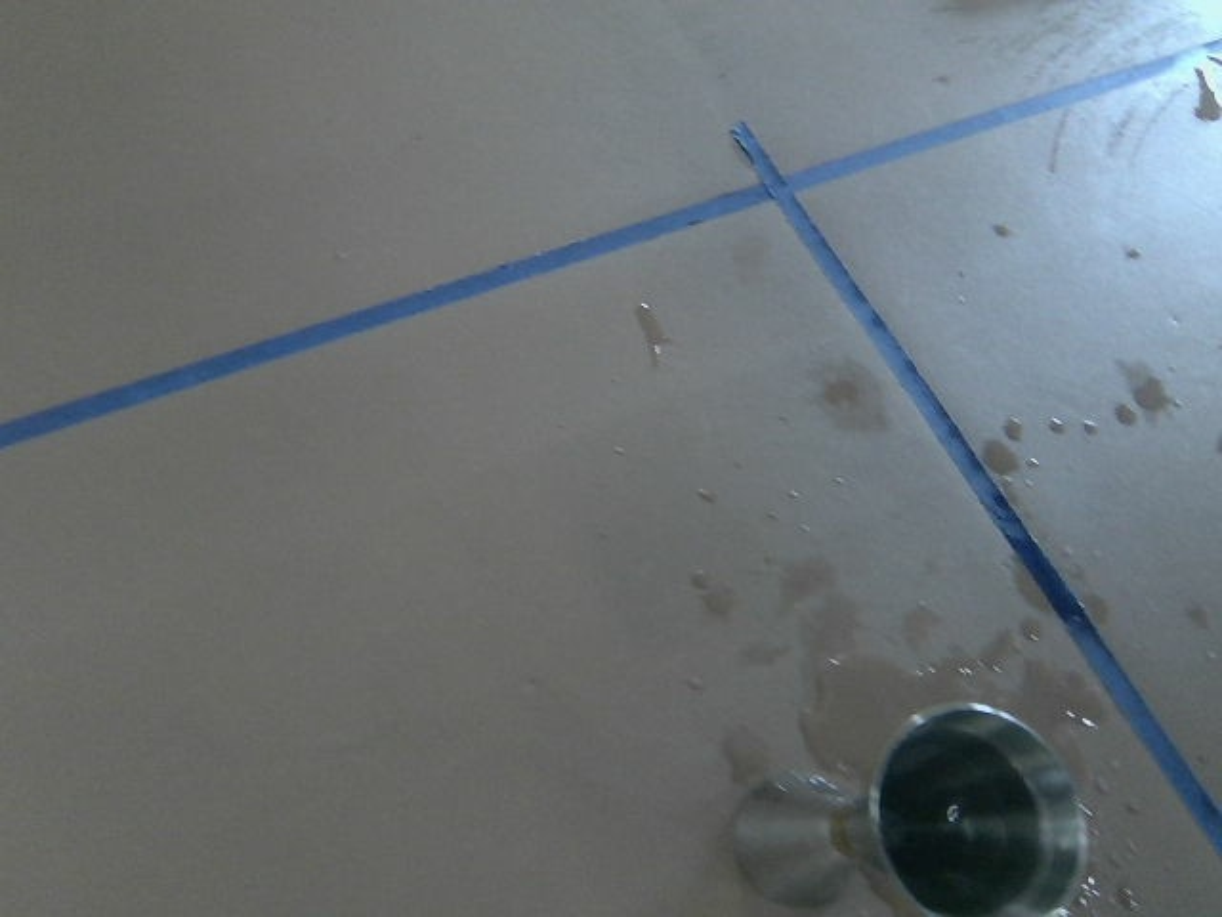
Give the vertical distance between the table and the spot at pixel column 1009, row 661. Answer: 0.000 metres
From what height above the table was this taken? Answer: 0.303 metres
